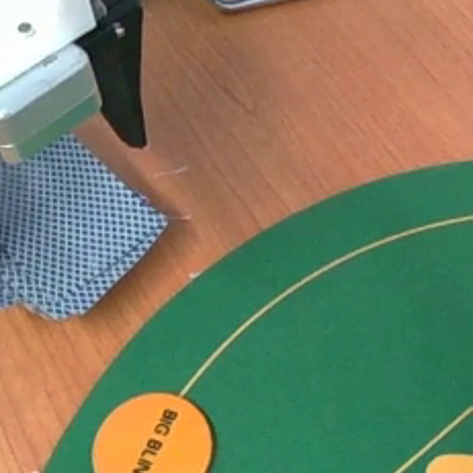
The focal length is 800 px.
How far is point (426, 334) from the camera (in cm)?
36.5
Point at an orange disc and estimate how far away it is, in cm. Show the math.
Position in the image: (152, 447)
Edge pixels: (93, 451), (211, 451)
Size in the image = 211 - 93 = 118 px
Physical size: about 4.9 cm
Distance from the camera = focal length * physical size / size in the image = 800 * 4.9 / 118 = 33.2 cm
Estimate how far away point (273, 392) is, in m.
0.347
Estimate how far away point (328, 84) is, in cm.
46.2
